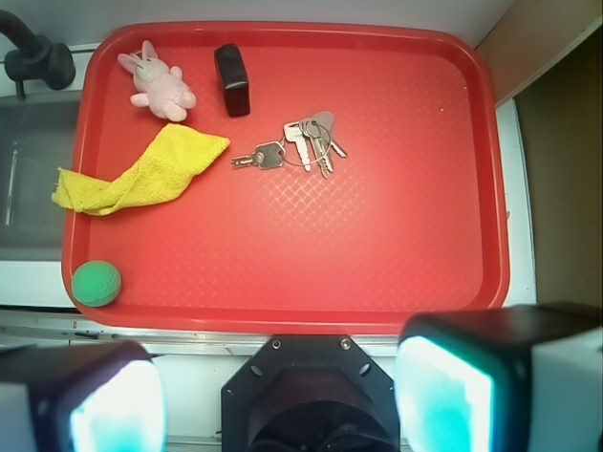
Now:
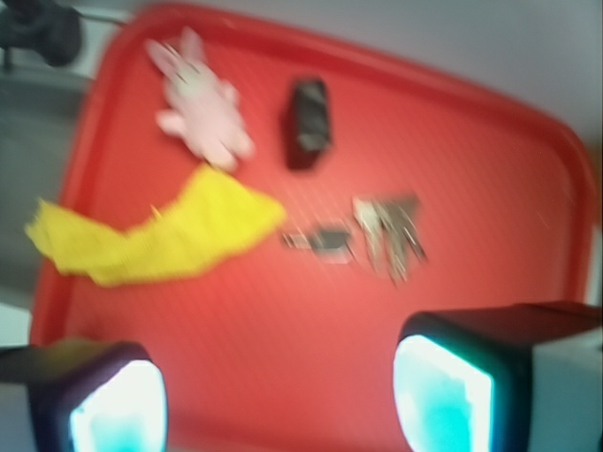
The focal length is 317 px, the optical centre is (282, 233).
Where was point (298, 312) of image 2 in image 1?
[255, 213]
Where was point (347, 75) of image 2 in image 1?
[260, 43]
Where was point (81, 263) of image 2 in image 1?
[92, 201]
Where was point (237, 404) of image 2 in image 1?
[223, 290]
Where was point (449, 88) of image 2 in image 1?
[336, 31]
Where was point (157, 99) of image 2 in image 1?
[129, 91]
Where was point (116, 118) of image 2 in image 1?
[103, 111]
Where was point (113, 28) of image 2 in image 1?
[93, 53]
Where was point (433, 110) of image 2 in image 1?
[330, 50]
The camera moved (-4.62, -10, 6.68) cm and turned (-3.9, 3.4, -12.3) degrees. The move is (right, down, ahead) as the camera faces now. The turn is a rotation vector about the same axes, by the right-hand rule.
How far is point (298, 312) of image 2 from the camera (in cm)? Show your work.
Same point in image 1: (255, 213)
Lens distortion: small
Corrected for the turn = (255, 213) rotated by (3.9, -3.4, 12.3) degrees = (243, 184)
Shift in y = 184 - 312 = -128 px
Pixels from centre = 184 - 233 = -49 px
Depth = (focal length · move down - pixels from centre · move ahead) / shift = (317 · (-10) - (-49) · 6.68) / (-128) = (-3170 - (-327.32)) / (-128) = -2842.68 / (-128) = 22.2 cm
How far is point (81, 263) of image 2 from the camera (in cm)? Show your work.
Same point in image 1: (92, 201)
Lens distortion: too large to triangulate
Depth ≈ 18.7 cm
